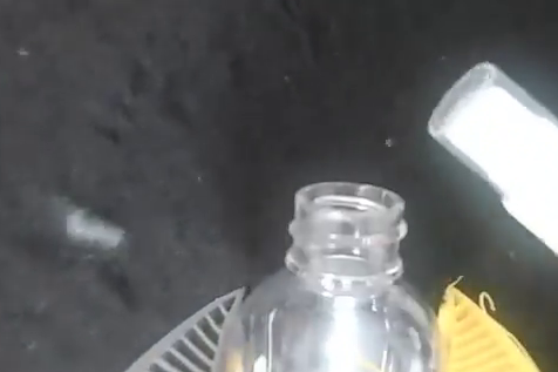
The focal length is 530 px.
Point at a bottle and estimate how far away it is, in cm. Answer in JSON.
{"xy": [329, 343], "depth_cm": 10.3}
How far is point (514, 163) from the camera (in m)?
0.13
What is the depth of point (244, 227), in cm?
13.4
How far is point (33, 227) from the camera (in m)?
0.13
